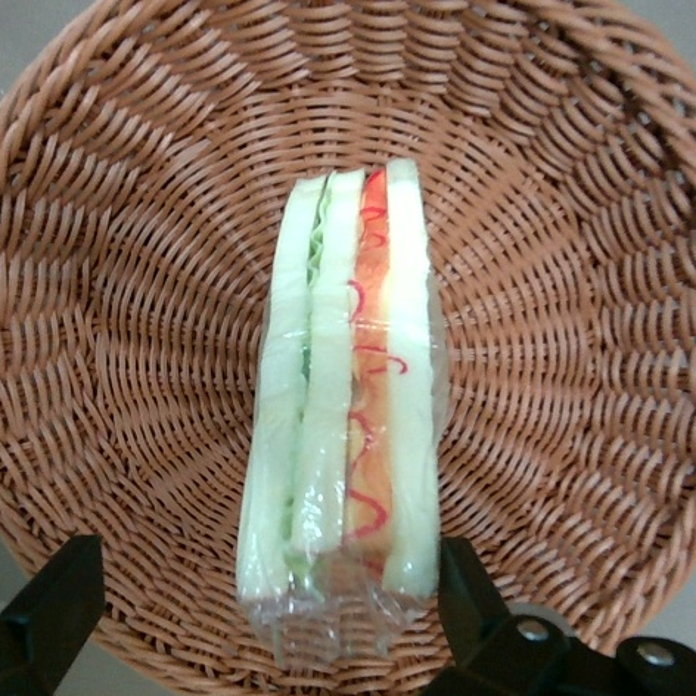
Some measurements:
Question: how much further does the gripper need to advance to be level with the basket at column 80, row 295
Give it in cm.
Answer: 9.6 centimetres

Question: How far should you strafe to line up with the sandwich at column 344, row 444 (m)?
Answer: right by 0.019 metres

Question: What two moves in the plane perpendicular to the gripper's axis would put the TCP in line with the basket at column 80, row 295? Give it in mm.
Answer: left by 90 millimetres and up by 66 millimetres

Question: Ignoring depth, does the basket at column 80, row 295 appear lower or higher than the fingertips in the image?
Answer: higher

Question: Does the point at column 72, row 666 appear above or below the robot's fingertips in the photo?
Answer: below

